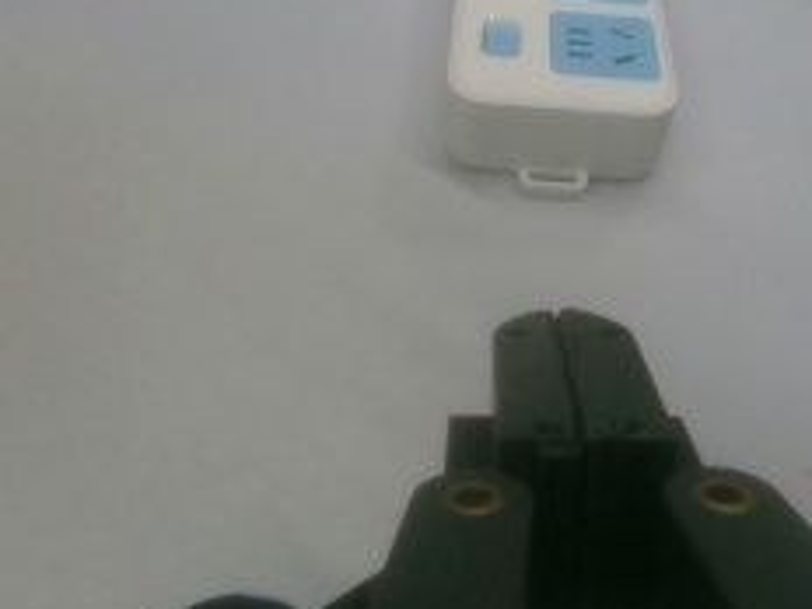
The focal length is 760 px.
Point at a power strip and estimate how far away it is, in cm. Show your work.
Position in the image: (558, 47)
Edge pixels: (453, 49), (666, 49)
Span in pixels = 666 - 453 = 213 px
Real span ≈ 6.9 cm
Distance = focal length × real span / span in pixels = 760 × 6.9 / 213 = 24.6 cm
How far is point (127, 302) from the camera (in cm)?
20.9
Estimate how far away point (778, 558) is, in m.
0.06
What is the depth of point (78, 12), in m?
0.29
